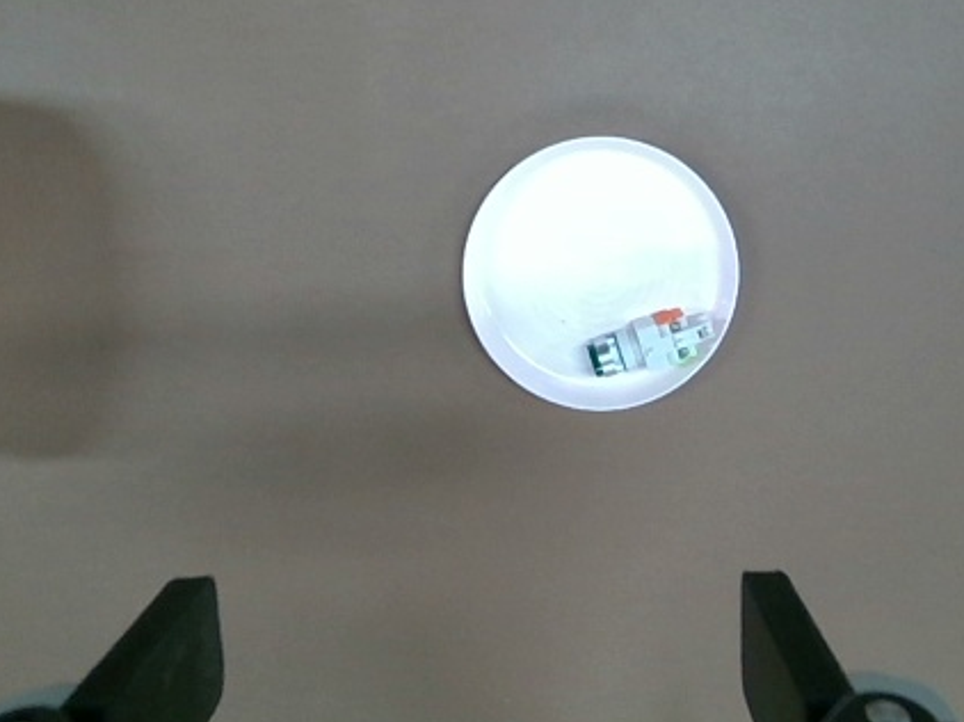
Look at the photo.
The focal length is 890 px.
Gripper-to-pink plate near (569, 229) alignment offset, please. Use millimeters.
Right 35 mm / up 35 mm.

I'd like the distance from the camera to the pink plate near (569, 229). Use millimeters.
599 mm.

